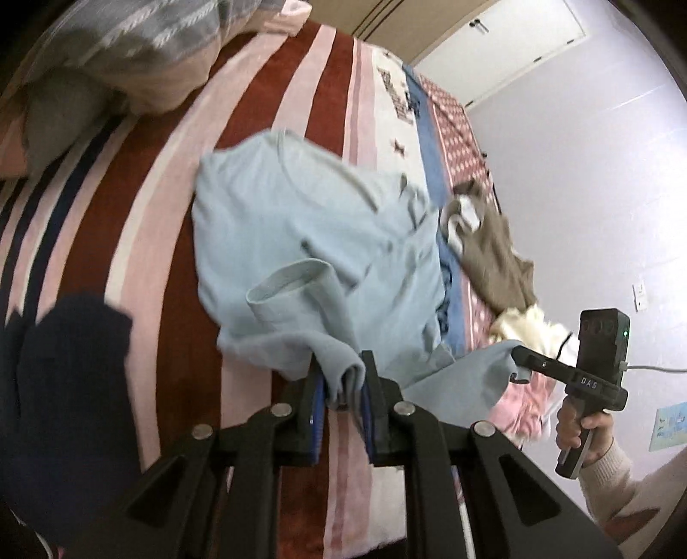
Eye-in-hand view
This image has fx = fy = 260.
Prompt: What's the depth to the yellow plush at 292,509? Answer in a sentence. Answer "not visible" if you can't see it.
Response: not visible

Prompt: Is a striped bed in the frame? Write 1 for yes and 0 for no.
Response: 1

